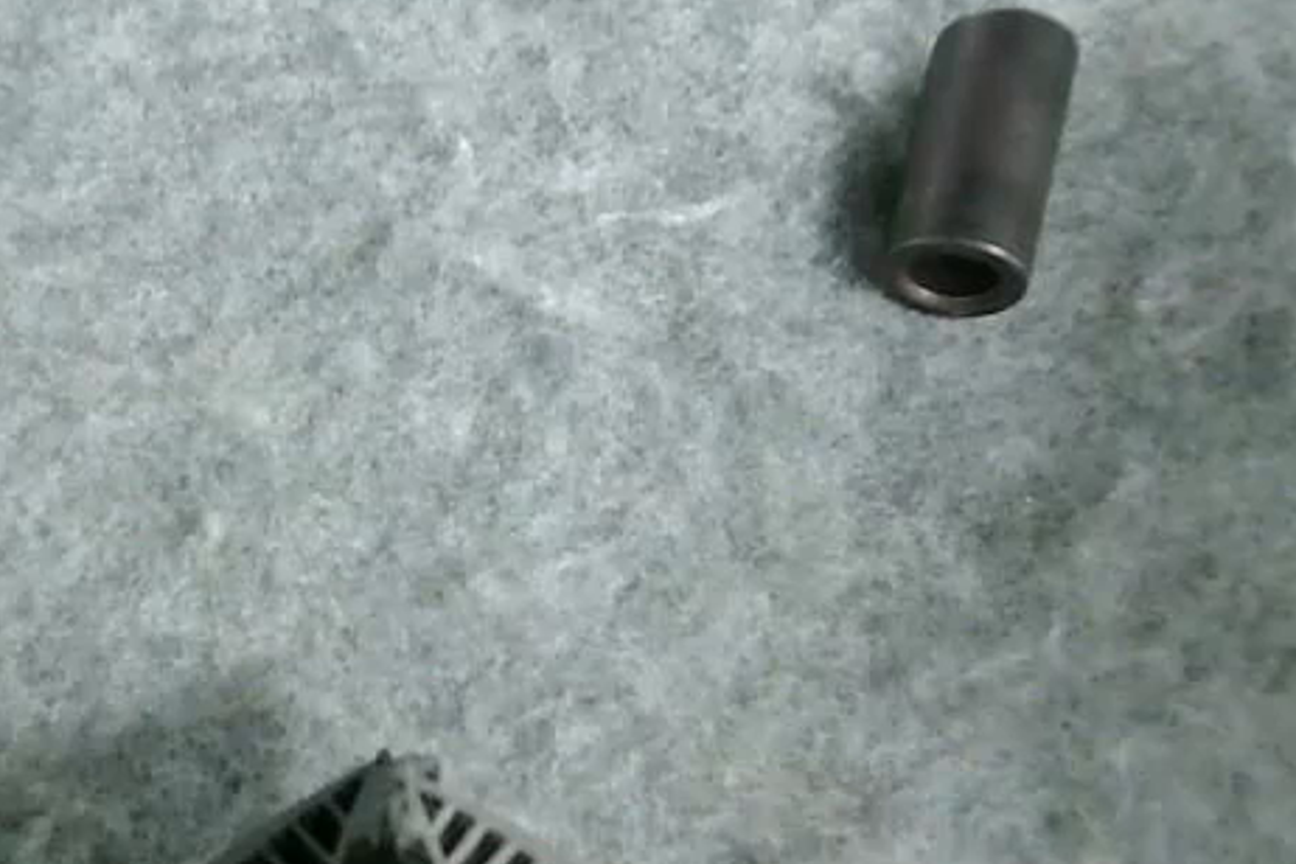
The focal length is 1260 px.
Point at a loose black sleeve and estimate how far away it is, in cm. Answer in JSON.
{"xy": [977, 164], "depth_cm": 15.1}
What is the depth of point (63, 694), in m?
0.152
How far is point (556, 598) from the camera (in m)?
0.154
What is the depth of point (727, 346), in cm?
16.0
